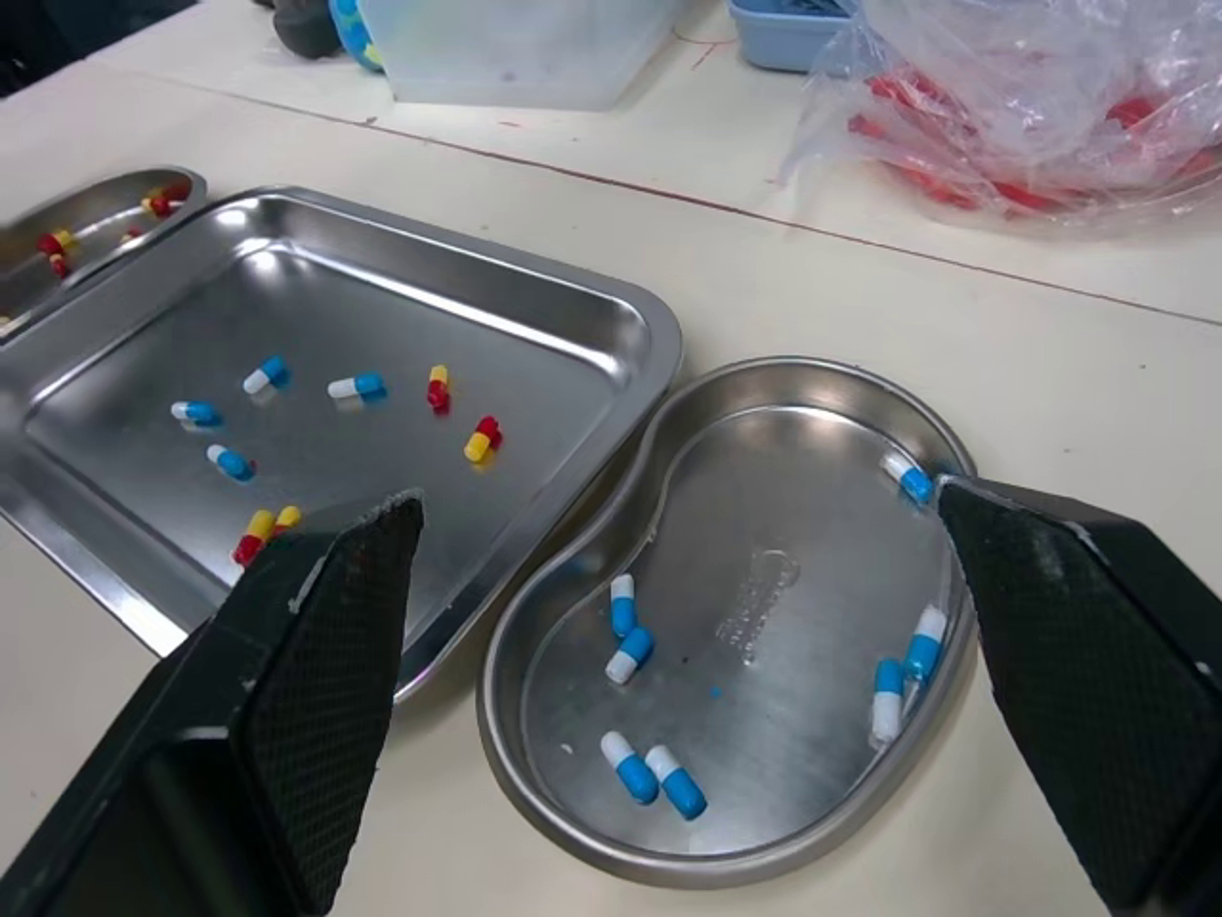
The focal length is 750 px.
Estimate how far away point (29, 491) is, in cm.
29.2
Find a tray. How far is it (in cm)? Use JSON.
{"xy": [787, 568], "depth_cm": 23.3}
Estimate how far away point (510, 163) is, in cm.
43.5
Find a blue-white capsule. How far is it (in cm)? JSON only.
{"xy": [930, 629], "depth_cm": 20.7}
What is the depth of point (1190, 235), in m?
0.30
